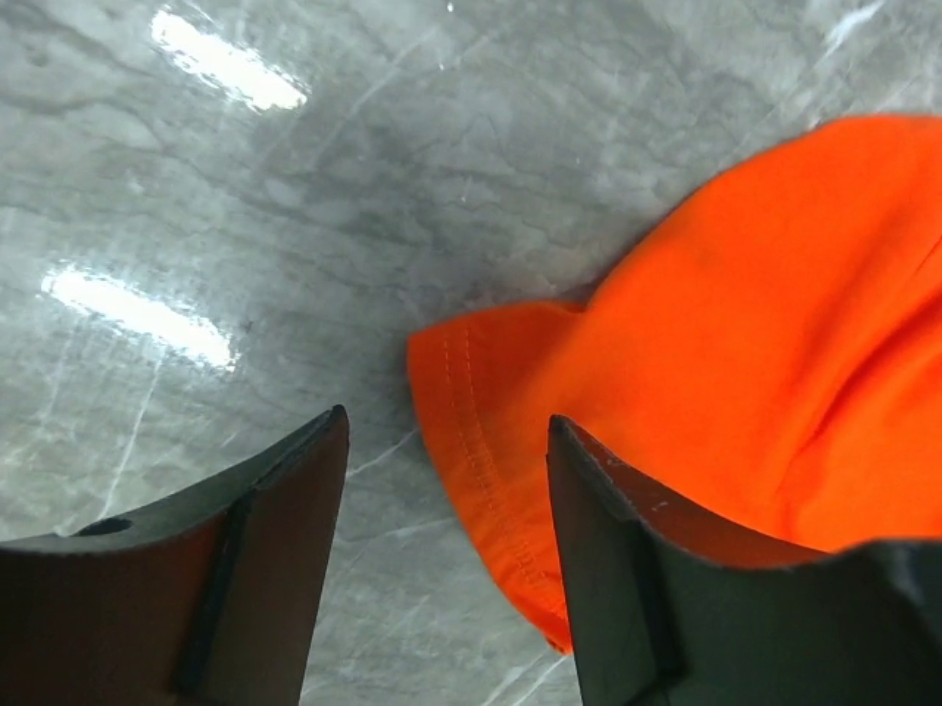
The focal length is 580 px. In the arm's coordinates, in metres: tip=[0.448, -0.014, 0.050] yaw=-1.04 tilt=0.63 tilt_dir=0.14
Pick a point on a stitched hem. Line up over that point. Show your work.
Stitched hem: pixel (486, 471)
Where the gripper would land: (424, 386)
Gap right in the picture ≈ 0.019 m
Gap up in the picture ≈ -0.030 m
Picture right, in the arm's axes = (cos(yaw), sin(yaw)) = (cos(-1.04), sin(-1.04)) = (0.506, -0.862)
Picture up, in the arm's axes = (-sin(yaw), cos(yaw)) = (0.862, 0.506)
Move = gap right · picture right + gap up · picture up = 0.019 · (0.506, -0.862) + (-0.030) · (0.862, 0.506) = (-0.016, -0.032) m
New position = tip + move = (0.448, -0.014) + (-0.016, -0.032) = (0.432, -0.046) m
Distance to move = √((-0.016)² + (-0.032)²) = 0.036 m
Lined up before the move (within 0.02 m)? 0.036 ≥ 0.02, so no
